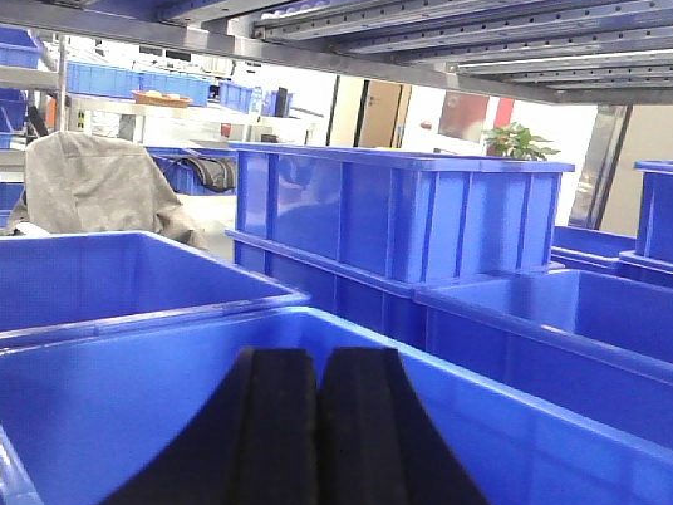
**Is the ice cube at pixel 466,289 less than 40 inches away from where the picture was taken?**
There isn't an ice cube in this view.

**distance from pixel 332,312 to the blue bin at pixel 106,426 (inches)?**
16.2 inches

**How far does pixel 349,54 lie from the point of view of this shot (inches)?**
41.7 inches

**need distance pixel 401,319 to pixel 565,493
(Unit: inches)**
14.8 inches

